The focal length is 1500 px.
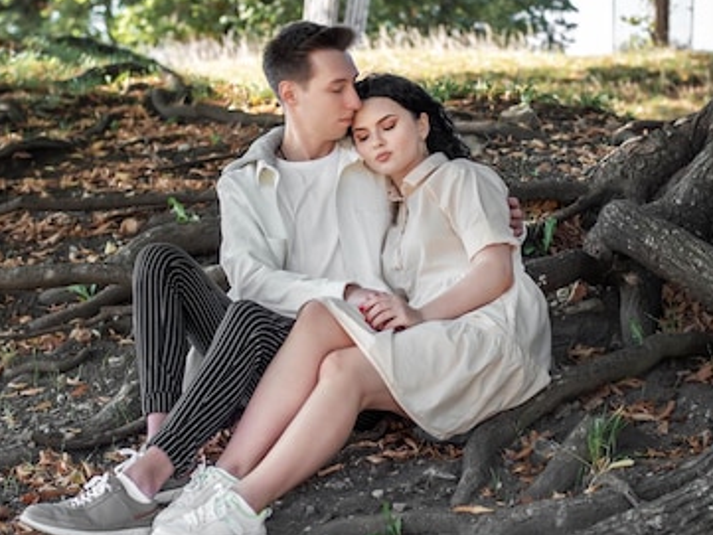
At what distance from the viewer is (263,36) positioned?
26.3 metres

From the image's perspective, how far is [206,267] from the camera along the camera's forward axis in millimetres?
7804

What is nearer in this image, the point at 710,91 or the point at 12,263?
the point at 12,263

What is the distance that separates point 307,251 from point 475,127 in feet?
12.2

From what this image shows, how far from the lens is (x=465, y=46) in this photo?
16809mm

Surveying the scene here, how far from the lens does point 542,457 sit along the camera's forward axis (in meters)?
5.60

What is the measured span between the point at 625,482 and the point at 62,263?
3.93 m

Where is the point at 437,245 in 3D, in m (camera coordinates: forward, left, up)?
(5.86, -0.32, 0.08)

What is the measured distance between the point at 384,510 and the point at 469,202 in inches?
48.2

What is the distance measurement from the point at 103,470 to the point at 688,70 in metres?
9.20

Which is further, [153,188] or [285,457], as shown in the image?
[153,188]

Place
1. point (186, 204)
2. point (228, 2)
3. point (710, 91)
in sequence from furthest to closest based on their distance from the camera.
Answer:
point (228, 2) → point (710, 91) → point (186, 204)

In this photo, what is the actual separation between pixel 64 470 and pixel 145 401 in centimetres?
63

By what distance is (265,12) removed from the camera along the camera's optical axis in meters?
27.3

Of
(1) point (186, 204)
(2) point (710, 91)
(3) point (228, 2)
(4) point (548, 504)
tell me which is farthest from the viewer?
(3) point (228, 2)

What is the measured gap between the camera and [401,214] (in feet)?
19.7

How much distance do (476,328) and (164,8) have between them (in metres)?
24.0

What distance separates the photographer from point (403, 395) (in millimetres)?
5483

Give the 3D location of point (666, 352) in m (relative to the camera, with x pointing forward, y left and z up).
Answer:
(6.11, -1.27, -0.35)

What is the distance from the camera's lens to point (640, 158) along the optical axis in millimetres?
7257

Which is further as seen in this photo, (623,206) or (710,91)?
(710,91)

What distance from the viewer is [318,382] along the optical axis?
5.37 m

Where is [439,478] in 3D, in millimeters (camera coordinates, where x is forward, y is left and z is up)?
(5595, -309, -786)
